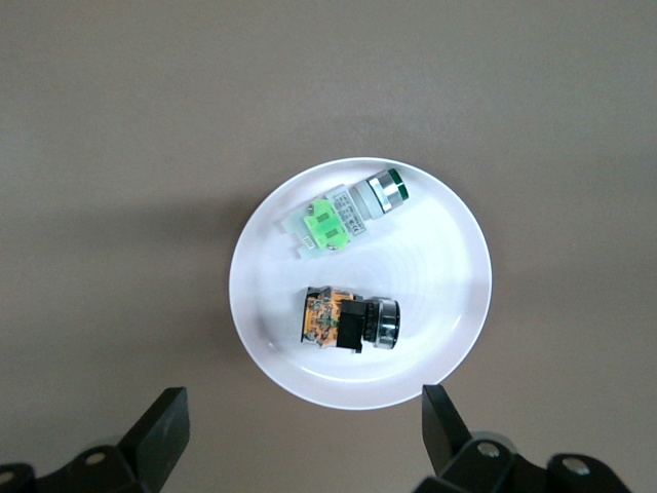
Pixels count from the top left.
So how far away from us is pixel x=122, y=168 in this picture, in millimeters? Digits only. 274
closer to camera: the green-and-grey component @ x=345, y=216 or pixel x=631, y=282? green-and-grey component @ x=345, y=216
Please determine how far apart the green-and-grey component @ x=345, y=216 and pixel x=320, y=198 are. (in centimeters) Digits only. 2.0
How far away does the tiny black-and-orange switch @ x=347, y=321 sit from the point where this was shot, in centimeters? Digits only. 27.2
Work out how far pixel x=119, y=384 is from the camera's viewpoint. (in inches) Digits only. 12.1
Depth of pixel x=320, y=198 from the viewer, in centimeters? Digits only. 25.8
